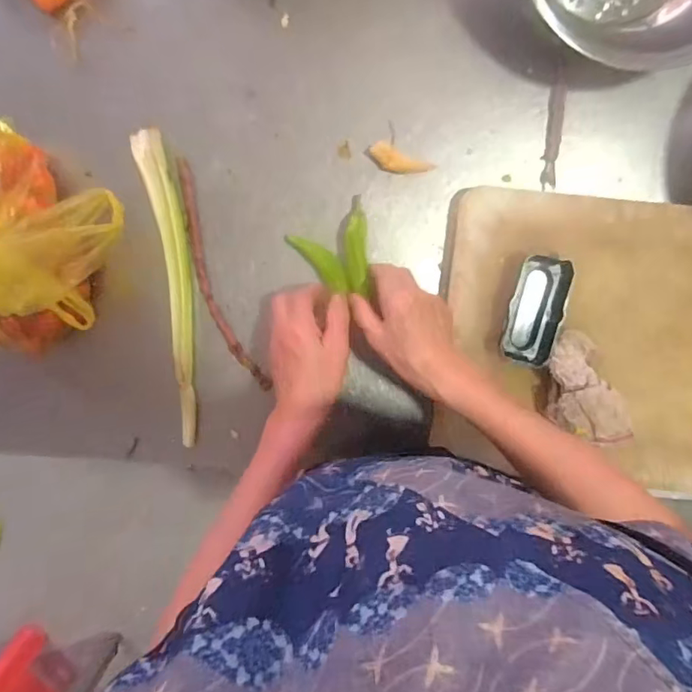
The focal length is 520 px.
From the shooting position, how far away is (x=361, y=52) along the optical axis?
1.713 ft

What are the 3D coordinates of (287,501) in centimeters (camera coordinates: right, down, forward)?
(-3.6, 9.5, 31.8)

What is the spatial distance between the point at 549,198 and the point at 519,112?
9.5 cm

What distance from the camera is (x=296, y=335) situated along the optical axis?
48.5cm

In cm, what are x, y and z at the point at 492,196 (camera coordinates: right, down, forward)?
(15.1, -15.4, 53.4)

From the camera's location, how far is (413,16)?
1.689 feet

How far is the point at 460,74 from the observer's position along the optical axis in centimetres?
52.9

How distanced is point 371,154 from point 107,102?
10.70 inches

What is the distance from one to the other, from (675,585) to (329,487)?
183 mm

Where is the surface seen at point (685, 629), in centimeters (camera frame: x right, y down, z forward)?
(14.0, 11.7, 21.4)

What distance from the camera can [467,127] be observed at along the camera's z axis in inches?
21.23

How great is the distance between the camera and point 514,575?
22.8cm

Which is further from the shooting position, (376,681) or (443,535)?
(443,535)

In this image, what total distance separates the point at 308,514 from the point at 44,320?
1.312 ft

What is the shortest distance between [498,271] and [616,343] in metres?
0.147

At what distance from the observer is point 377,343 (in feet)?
1.588

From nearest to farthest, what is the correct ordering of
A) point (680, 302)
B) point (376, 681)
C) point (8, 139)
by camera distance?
point (376, 681) < point (8, 139) < point (680, 302)

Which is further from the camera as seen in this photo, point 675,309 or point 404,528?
point 675,309

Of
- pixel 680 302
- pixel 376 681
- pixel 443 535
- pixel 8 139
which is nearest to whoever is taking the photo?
pixel 376 681

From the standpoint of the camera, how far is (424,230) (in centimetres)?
55.2

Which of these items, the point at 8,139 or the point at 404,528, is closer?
the point at 404,528

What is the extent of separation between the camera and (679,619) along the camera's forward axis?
21.7 cm

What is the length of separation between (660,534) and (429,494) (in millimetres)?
138
